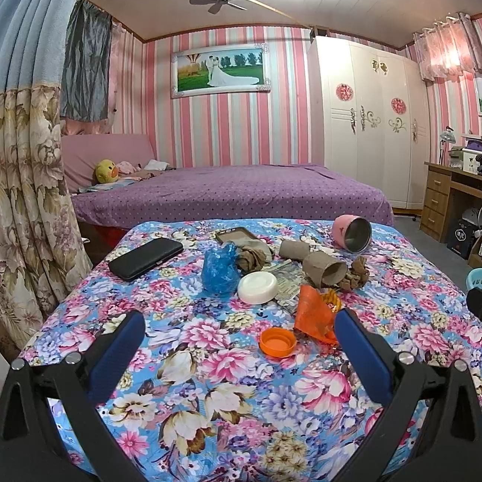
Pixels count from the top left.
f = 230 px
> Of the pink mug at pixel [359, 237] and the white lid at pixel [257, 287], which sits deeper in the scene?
I think the pink mug.
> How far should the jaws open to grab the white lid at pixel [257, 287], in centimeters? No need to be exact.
It's about 6 cm across.
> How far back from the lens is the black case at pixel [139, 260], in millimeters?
It's roughly 411 mm from the lens.
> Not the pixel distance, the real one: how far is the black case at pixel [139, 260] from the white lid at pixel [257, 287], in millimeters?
It comes to 236 mm.
